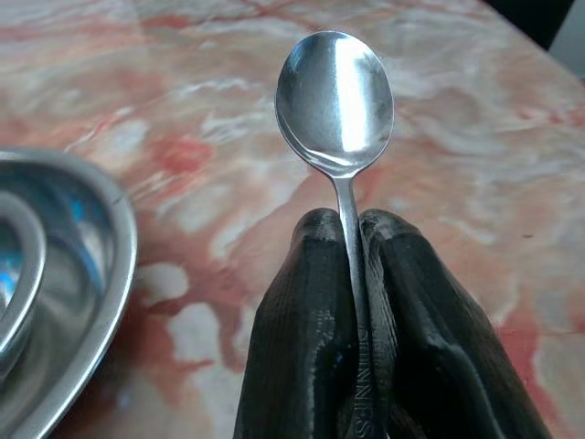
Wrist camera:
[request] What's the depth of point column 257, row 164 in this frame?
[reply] approx. 9.8 inches
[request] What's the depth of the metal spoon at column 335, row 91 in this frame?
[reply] approx. 4.9 inches
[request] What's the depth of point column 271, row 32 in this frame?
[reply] approx. 16.8 inches
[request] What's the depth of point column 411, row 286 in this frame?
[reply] approx. 2.4 inches
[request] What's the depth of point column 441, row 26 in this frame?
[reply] approx. 17.6 inches
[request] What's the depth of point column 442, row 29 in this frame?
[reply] approx. 17.3 inches
